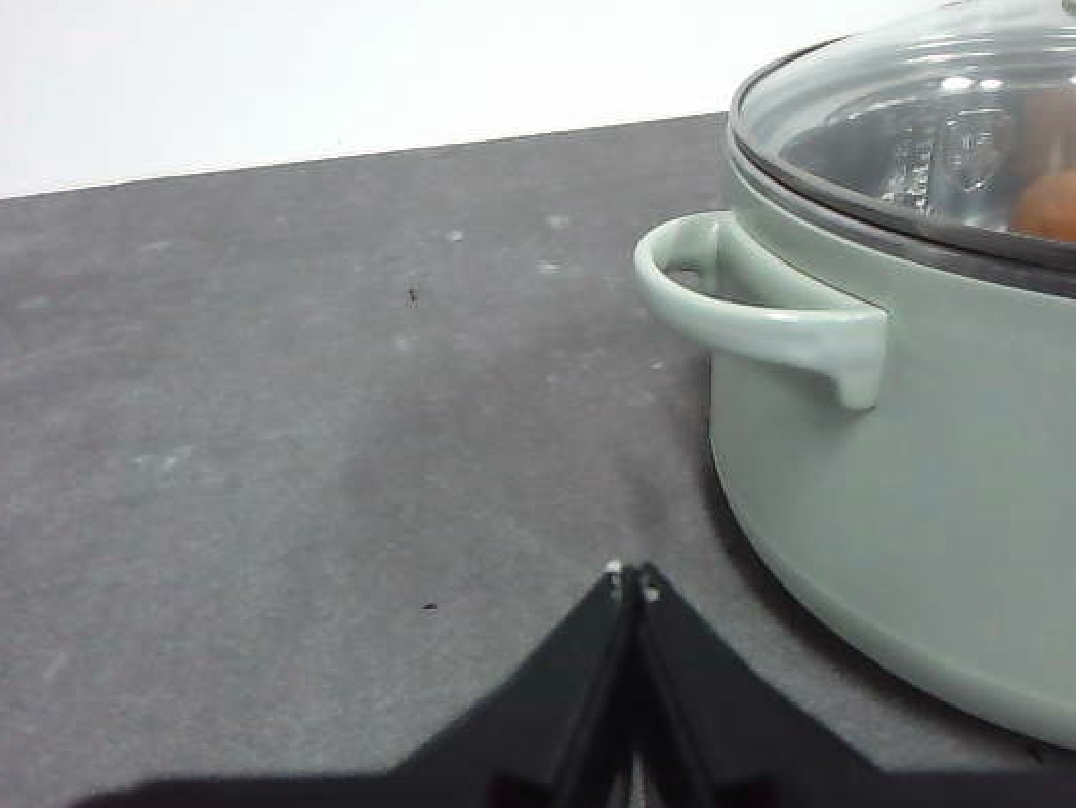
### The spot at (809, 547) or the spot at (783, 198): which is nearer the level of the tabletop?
the spot at (809, 547)

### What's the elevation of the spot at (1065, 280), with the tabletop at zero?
about 0.133 meters

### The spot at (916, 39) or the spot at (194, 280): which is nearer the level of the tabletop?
the spot at (194, 280)

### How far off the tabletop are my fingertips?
about 0.116 meters

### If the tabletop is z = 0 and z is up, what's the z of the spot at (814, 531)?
about 0.050 meters

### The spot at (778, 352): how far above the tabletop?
about 0.112 meters

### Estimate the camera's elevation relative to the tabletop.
about 0.209 meters

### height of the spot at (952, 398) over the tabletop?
about 0.104 meters

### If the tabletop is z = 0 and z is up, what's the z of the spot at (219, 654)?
about 0.000 meters

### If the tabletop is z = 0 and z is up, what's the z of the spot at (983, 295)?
about 0.128 meters

